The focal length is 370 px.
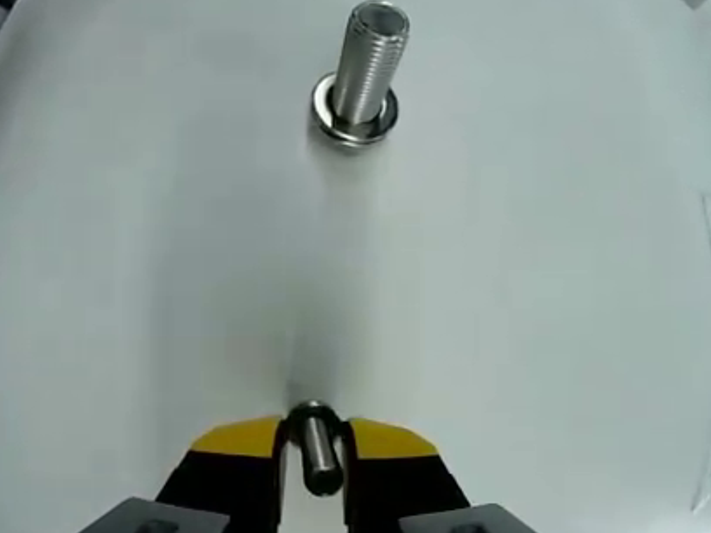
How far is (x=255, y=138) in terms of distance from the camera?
14.7cm

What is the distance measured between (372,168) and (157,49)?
5.00 inches

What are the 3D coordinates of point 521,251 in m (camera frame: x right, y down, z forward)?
(0.078, -0.006, 0.161)

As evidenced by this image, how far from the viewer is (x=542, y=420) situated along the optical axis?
151mm

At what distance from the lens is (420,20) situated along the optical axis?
17.5 cm

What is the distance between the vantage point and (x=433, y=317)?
0.486 ft

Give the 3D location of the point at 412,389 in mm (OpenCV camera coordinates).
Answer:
(24, 49, 142)

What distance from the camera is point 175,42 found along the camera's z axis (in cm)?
14.8

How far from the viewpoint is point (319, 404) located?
0.434 ft

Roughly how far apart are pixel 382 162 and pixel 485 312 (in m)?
0.078

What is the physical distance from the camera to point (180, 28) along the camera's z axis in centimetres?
15.0

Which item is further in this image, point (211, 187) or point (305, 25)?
point (305, 25)

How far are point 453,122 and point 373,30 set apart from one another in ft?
0.281

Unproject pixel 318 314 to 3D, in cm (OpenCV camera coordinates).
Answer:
(-1.4, 1.8, 14.0)

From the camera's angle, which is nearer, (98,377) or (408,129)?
(98,377)

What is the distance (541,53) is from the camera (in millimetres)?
190

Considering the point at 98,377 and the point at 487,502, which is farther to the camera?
the point at 487,502

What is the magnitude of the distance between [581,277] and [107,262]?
222mm

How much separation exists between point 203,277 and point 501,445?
0.148 metres

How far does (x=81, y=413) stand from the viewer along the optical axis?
11.5 cm

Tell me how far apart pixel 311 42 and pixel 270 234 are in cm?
10.2
